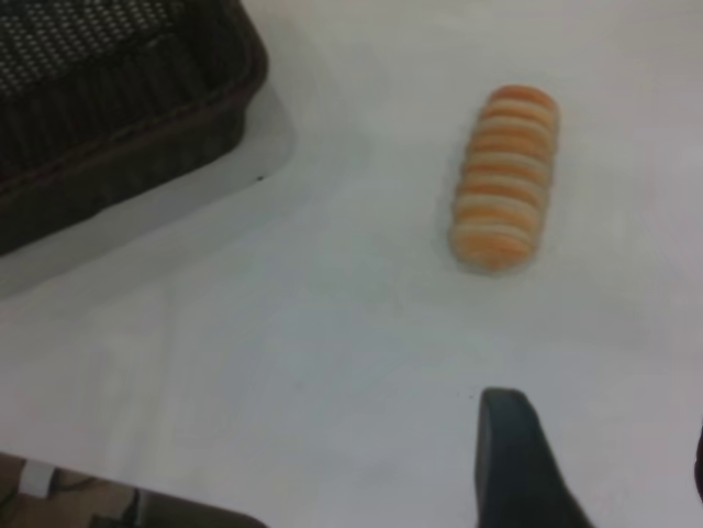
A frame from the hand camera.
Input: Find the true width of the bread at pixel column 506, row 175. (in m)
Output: 0.064
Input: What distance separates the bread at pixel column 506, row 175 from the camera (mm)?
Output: 462
